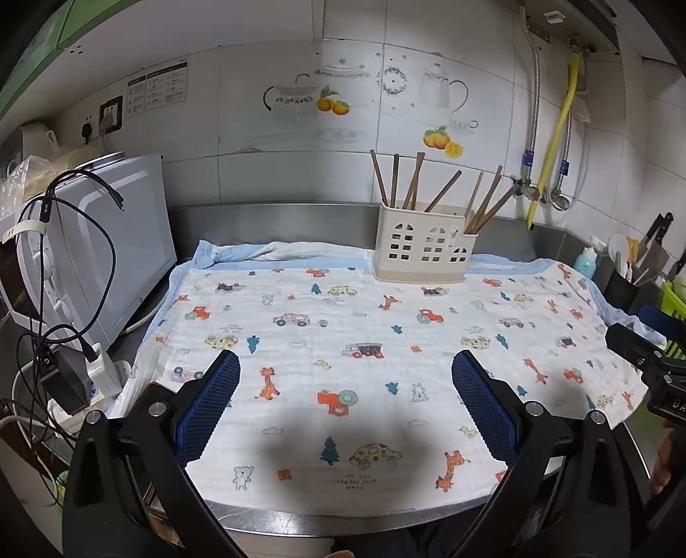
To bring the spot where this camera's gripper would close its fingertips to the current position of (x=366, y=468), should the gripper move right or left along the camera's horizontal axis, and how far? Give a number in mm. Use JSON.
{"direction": "right", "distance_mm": 20}

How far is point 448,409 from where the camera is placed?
0.863 feet

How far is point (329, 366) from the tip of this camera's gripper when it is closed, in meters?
0.201

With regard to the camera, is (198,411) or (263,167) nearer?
(198,411)

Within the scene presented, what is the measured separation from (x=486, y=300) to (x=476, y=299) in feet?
0.081

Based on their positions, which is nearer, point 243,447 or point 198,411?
point 198,411

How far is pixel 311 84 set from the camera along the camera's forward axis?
1.349ft

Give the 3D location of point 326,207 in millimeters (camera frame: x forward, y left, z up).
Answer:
(521, 39, 143)

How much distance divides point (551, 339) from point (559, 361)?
5.5cm

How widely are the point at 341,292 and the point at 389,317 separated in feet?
0.320

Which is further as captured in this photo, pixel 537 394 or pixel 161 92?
pixel 161 92

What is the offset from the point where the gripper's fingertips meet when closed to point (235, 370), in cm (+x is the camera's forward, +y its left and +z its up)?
(-2.8, 4.8, -0.5)

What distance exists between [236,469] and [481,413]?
230mm

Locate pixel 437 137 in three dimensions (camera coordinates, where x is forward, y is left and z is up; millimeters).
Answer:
(487, -196, 300)

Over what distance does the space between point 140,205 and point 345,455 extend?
47.1 cm

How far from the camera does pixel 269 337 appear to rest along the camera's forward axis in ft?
1.144

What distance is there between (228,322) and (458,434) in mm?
344

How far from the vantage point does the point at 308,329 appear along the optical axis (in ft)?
1.215

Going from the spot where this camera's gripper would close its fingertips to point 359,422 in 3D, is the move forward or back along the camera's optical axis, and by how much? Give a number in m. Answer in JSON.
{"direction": "forward", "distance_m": 0.119}

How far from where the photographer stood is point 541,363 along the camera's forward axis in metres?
0.314

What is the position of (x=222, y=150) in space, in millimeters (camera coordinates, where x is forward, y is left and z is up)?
(458, 255, 264)

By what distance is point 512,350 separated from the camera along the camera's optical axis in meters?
0.342

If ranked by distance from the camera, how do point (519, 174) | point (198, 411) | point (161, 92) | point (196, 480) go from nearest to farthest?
point (198, 411) < point (196, 480) < point (161, 92) < point (519, 174)

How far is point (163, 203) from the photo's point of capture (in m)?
0.412

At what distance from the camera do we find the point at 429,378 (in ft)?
0.998

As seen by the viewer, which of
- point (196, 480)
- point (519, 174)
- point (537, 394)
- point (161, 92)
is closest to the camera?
point (196, 480)

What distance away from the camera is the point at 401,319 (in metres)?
0.402
